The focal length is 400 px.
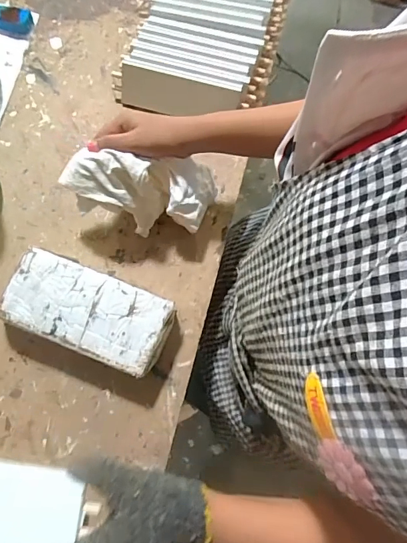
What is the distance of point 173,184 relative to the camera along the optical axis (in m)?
0.498

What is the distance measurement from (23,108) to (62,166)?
0.129 meters

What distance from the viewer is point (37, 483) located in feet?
1.176

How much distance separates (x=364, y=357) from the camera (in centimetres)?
23.0

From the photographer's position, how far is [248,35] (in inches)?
24.09

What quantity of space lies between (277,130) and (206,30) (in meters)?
0.272

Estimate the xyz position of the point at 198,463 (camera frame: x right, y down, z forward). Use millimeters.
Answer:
(-22, 598, 1279)

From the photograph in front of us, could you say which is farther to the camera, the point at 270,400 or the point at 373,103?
the point at 270,400

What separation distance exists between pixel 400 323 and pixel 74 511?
30.9cm

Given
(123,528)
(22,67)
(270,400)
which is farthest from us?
(22,67)

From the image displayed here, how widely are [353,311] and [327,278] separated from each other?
3.2 centimetres

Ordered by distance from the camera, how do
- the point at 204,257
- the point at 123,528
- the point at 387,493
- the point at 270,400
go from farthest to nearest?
the point at 204,257 → the point at 270,400 → the point at 123,528 → the point at 387,493

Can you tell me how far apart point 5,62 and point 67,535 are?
26.77 inches

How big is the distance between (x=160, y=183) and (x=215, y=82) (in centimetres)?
18.3

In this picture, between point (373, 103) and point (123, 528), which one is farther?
point (123, 528)

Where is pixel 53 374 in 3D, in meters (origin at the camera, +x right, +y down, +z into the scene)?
(-0.199, 0.136, 0.522)

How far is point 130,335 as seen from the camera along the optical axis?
48.2 cm

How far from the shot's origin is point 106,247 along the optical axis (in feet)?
1.864

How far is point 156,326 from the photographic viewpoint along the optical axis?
1.602 ft

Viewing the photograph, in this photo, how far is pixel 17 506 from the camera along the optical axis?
1.150 feet

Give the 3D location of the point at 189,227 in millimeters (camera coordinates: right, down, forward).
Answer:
(-20, -58, 529)

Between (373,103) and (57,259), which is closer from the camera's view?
(373,103)

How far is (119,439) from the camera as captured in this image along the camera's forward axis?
512 millimetres
